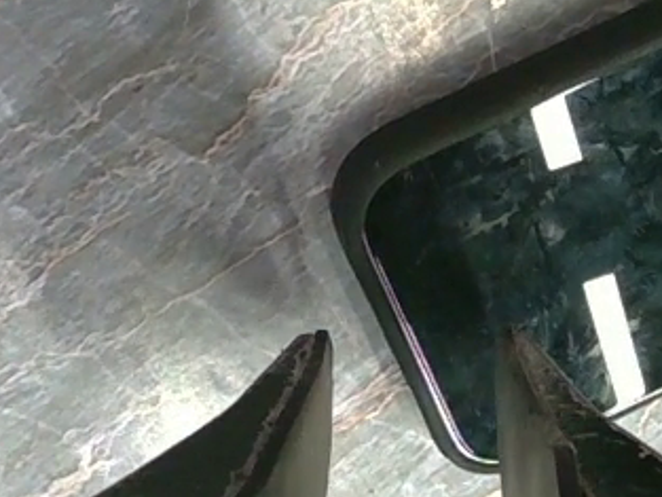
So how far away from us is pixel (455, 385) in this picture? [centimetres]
About 15.9 cm
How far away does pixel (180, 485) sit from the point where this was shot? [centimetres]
About 8.7 cm
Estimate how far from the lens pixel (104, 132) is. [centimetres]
About 13.2 cm
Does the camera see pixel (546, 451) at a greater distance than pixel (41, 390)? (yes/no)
No
